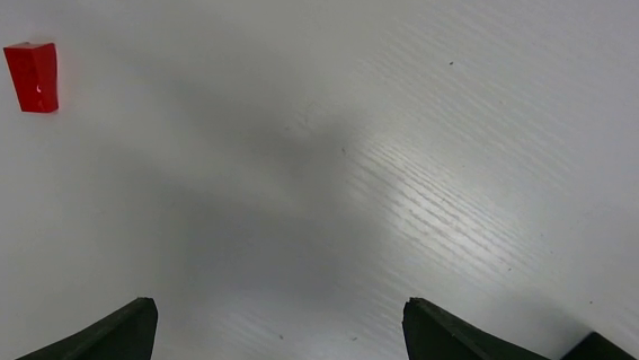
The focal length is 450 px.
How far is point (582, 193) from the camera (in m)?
0.221
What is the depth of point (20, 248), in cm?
25.5
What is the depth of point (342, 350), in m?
0.250
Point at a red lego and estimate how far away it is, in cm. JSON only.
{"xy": [32, 62], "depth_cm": 21.7}
